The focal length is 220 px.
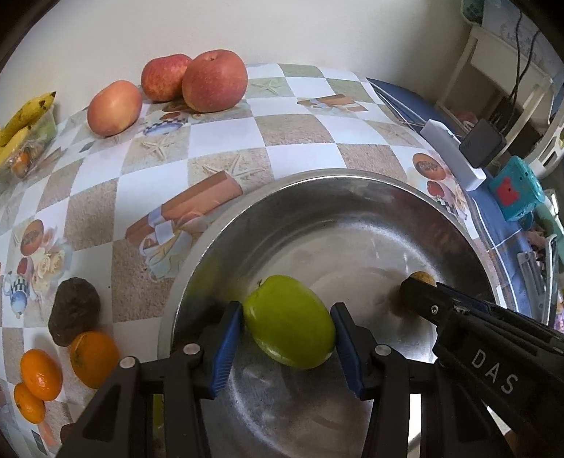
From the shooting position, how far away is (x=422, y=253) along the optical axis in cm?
15.5

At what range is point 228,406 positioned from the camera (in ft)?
0.30

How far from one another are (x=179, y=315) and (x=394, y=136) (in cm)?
27.3

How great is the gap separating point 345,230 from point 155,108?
280 mm

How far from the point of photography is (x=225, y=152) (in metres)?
0.18

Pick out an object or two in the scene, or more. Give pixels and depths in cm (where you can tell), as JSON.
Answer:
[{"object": "dark brown fruit", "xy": [74, 310]}, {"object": "green fruit", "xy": [289, 321], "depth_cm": 9.3}, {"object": "steel bowl", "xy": [316, 181], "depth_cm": 14.1}, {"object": "checked tablecloth", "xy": [226, 137], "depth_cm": 19.1}]

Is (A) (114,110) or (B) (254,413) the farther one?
(A) (114,110)

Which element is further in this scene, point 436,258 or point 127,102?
point 127,102

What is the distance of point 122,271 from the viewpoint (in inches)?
4.94

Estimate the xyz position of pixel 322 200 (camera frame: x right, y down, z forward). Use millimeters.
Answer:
(27, -19, 148)

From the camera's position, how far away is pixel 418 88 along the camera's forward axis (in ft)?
1.28

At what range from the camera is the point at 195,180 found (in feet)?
0.53

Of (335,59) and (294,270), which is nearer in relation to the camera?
(294,270)

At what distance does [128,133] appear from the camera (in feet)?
0.65

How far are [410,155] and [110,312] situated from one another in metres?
0.31

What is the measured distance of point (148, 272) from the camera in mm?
129

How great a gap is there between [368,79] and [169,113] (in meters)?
0.38

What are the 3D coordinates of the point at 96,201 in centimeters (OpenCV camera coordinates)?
(-16.3, -2.9, 14.6)
